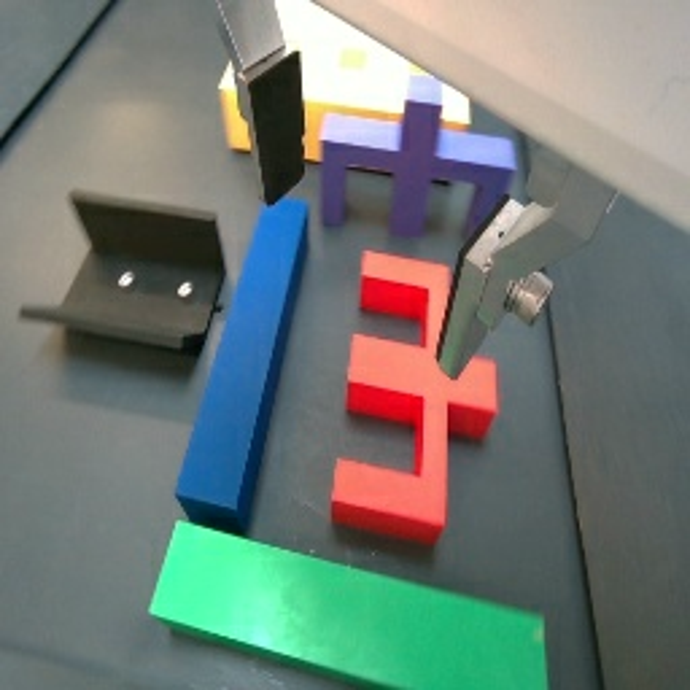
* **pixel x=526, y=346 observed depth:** 34.0 cm
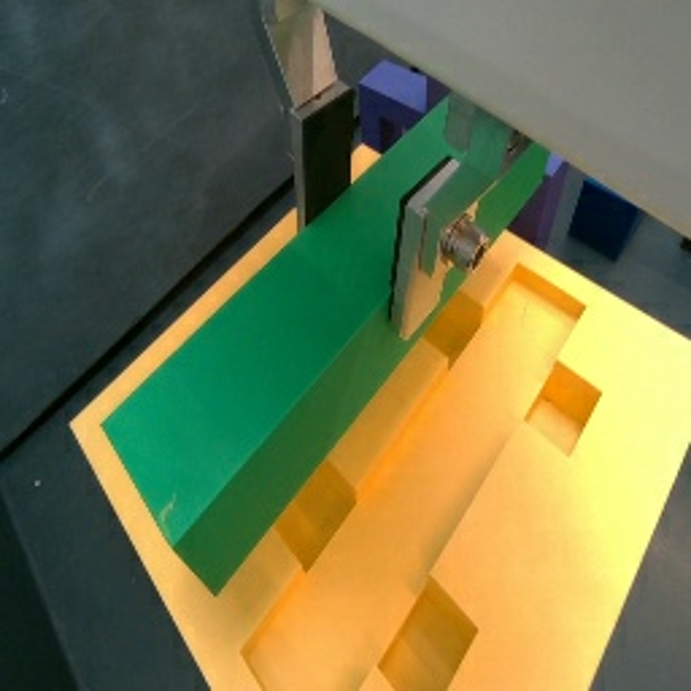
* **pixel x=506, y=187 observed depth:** 16.6 cm
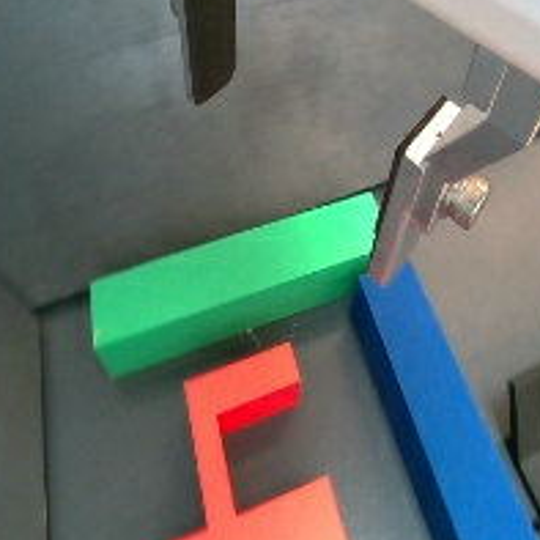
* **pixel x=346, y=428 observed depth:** 28.0 cm
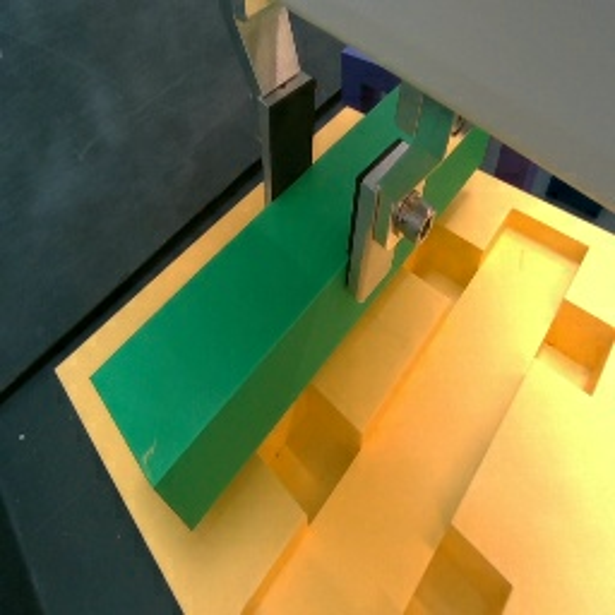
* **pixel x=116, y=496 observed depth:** 20.8 cm
